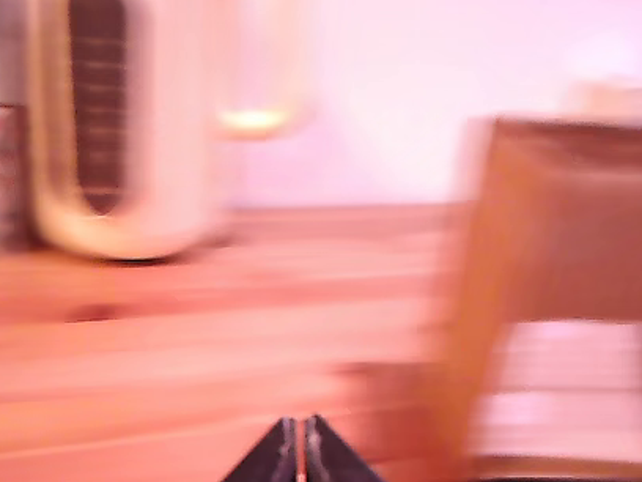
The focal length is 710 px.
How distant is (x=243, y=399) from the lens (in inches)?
17.71

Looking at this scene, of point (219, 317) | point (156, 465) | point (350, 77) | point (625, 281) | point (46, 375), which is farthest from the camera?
point (350, 77)

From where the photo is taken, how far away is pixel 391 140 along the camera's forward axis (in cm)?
80.8

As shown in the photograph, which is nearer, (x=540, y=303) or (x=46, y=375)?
(x=540, y=303)

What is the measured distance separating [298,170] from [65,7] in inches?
14.54

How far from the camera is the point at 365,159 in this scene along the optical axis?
2.657 feet

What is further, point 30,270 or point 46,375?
point 30,270

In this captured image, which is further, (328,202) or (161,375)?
(328,202)

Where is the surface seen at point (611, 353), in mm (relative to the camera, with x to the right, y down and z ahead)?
(180, 71, 454)

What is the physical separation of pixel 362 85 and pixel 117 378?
17.27 inches

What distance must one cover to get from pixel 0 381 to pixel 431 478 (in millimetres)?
270

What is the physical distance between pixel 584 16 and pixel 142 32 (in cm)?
52.3

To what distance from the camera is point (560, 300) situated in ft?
1.098

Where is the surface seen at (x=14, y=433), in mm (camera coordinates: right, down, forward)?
(-174, 110, 390)

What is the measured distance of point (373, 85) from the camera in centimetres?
77.0

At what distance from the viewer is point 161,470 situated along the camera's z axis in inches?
15.00

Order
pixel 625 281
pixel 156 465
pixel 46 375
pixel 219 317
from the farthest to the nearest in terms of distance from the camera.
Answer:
1. pixel 219 317
2. pixel 46 375
3. pixel 156 465
4. pixel 625 281

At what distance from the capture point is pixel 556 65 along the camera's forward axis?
81.7 cm

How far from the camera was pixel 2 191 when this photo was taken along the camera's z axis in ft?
1.727

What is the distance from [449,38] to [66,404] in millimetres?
546

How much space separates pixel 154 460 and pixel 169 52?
0.886ft

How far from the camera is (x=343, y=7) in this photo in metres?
0.717

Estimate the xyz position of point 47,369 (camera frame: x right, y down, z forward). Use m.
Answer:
(-0.179, 0.084, 0.451)
